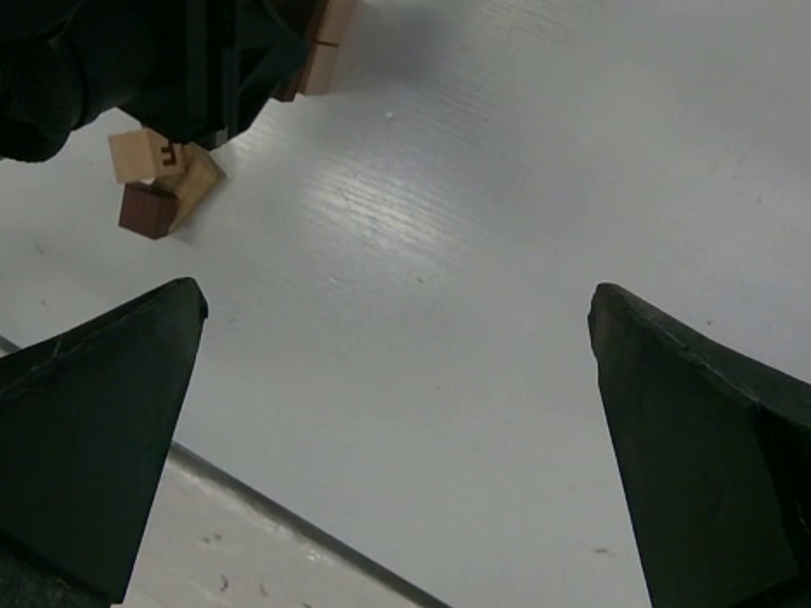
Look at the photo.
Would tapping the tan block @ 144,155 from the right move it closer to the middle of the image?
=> No
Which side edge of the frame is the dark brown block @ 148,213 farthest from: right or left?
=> Right
